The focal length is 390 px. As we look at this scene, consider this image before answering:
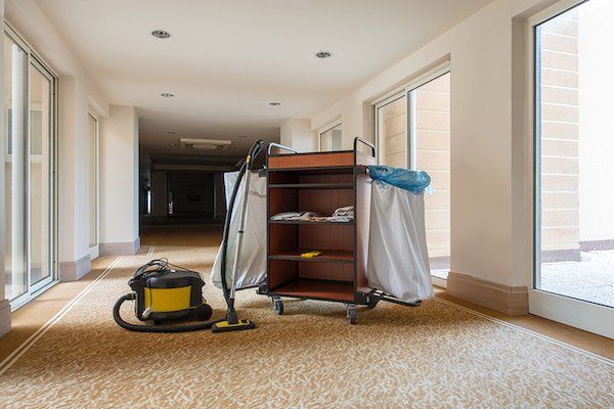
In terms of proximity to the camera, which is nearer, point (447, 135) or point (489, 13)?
point (489, 13)

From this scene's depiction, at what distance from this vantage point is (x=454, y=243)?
3576 millimetres

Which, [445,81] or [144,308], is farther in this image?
[445,81]

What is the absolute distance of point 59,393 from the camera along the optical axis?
1701 mm

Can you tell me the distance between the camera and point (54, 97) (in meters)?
4.18

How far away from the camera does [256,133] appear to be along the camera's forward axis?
30.1ft

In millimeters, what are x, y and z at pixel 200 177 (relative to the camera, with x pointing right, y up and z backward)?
(-5308, 1346, -19391)

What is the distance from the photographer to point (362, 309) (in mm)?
3117

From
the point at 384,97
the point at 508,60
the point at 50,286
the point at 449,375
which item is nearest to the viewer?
the point at 449,375

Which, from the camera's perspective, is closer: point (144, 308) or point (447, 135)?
point (144, 308)

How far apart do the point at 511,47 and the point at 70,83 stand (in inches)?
172

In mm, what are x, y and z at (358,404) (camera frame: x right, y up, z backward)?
(214, -829, -1619)

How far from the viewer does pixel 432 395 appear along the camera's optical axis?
169 cm

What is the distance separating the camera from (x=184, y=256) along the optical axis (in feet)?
20.4

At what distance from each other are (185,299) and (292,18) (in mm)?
2502

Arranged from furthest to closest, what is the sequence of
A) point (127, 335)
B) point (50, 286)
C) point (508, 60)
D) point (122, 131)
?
point (122, 131), point (50, 286), point (508, 60), point (127, 335)

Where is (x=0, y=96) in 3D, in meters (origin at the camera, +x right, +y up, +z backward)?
(-1.89, 0.67, -2.41)

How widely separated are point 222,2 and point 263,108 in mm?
3630

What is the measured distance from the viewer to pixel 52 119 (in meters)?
4.12

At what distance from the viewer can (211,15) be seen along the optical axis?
3.35m

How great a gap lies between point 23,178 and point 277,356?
9.12 feet

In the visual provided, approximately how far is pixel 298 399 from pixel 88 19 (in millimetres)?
3545

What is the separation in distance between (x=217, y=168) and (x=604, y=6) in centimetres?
1641
